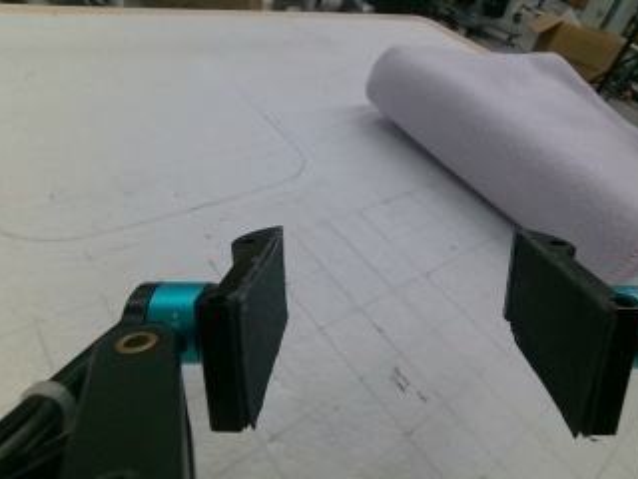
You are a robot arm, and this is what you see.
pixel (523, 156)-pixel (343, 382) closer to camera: Pixel (343, 382)
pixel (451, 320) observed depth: 17.5 centimeters
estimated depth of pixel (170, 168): 21.3 centimeters
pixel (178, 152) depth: 22.5 centimeters
